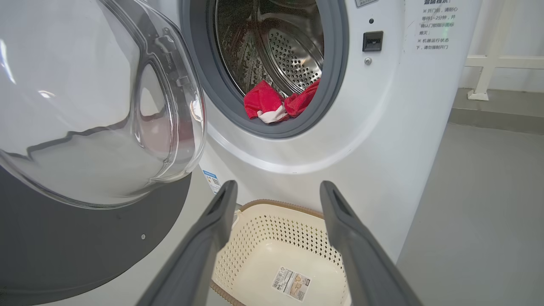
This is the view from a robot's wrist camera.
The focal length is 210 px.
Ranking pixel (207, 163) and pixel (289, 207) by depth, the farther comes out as pixel (207, 163).
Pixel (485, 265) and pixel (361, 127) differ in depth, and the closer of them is pixel (361, 127).
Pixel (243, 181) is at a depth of 60 centimetres.
